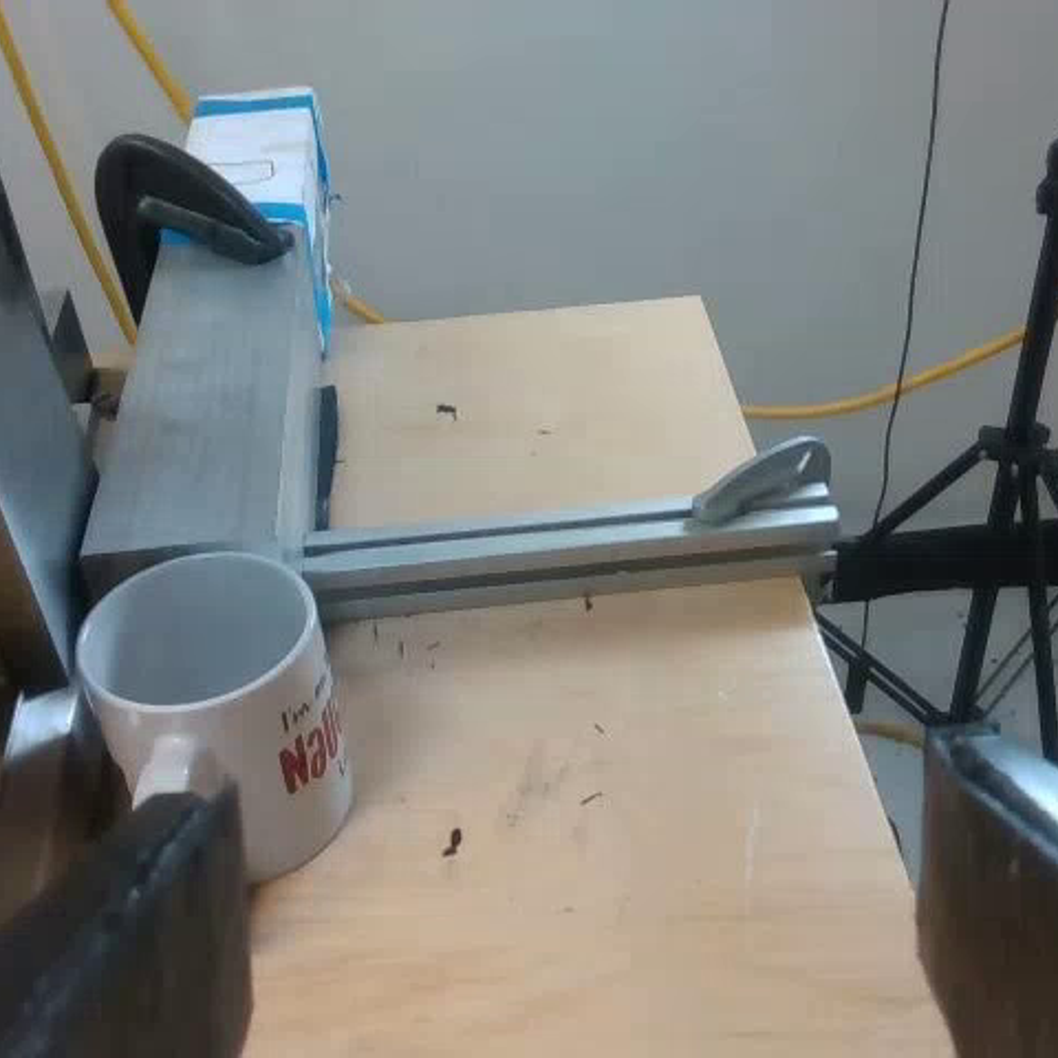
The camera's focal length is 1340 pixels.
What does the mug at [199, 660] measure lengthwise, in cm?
roughly 12.0 centimetres
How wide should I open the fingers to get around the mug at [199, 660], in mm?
roughly 76 millimetres
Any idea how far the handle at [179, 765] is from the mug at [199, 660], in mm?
roughly 78 millimetres
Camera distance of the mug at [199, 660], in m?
roughly 0.505 metres
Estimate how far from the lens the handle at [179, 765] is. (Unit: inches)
roughly 17.1 inches
